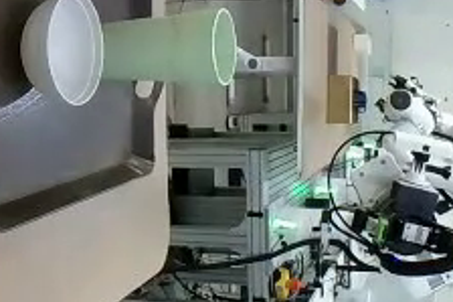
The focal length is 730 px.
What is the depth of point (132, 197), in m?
0.978
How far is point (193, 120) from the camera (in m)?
3.627
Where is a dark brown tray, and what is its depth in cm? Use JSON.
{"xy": [45, 157], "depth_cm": 74.5}
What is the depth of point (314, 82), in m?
2.490
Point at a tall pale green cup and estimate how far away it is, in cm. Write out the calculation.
Position in the image: (185, 47)
Endpoints: (168, 81), (171, 14)
Apparent span = √((171 - 168)² + (81 - 14)²) = 67 px
Physical span ≈ 7.5 cm
Distance = focal length · physical span / apparent span = 730 · 7.5 / 67 = 81.7 cm
